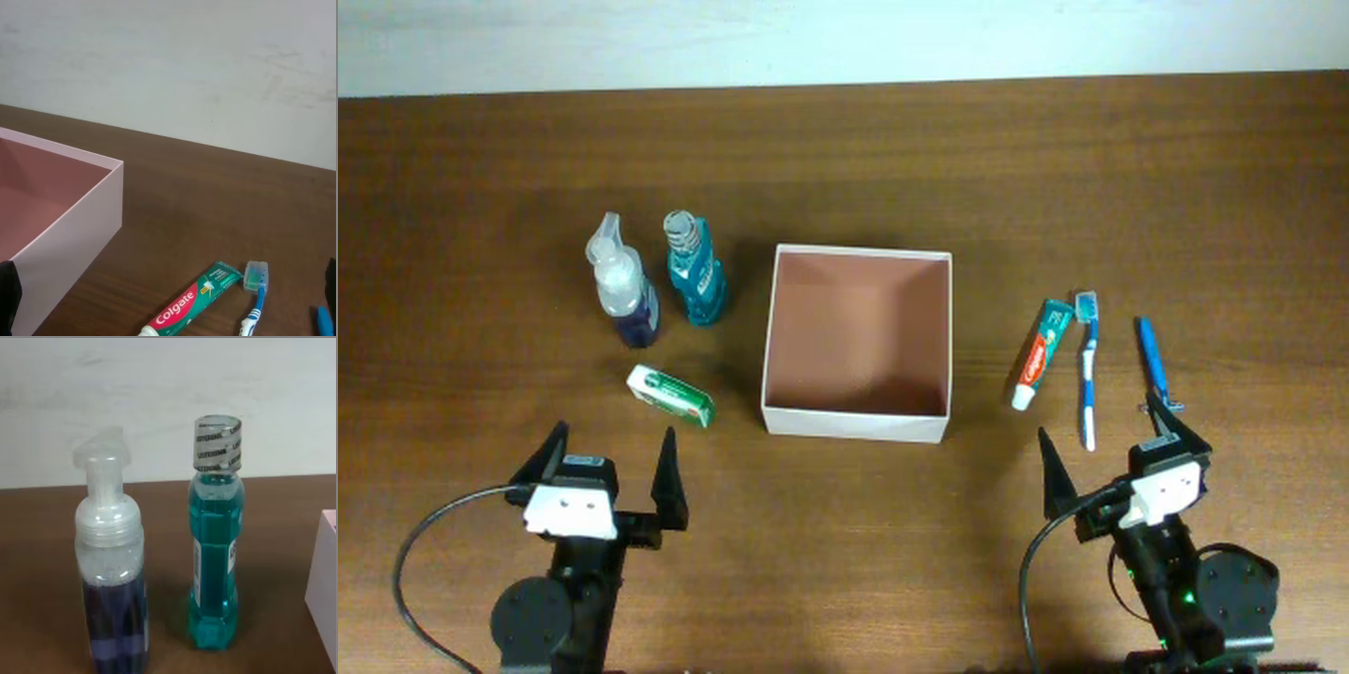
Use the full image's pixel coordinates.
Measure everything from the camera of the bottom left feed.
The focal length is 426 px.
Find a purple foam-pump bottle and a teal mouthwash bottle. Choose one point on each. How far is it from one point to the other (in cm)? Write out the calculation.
Purple foam-pump bottle: pixel (112, 583), depth ≈ 26.4 cm
Teal mouthwash bottle: pixel (213, 550), depth ≈ 28.8 cm
Offset in the image plane ≈ 6.7 cm
Depth offset = 28.8 − 26.4 = 2.4 cm
Total distance = √(offset in the image plane² + depth offset²) = √(6.7² + 2.4²) = 7.1 cm
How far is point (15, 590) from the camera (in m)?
0.405
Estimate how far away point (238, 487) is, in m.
0.287
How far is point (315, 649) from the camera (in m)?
0.340
